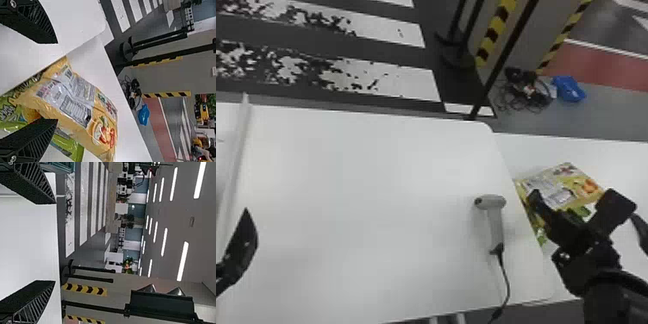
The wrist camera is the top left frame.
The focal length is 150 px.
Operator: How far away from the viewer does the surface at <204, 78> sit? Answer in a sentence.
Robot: The camera sees the surface at <204, 78> at a depth of 1.97 meters.
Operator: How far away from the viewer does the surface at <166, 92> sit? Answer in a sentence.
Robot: The camera sees the surface at <166, 92> at a depth of 2.34 meters.
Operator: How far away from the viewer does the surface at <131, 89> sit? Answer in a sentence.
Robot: The camera sees the surface at <131, 89> at a depth of 2.27 meters.
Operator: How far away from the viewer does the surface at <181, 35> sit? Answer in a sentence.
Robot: The camera sees the surface at <181, 35> at a depth of 1.85 meters.
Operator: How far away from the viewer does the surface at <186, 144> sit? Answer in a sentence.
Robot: The camera sees the surface at <186, 144> at a depth of 6.19 meters.
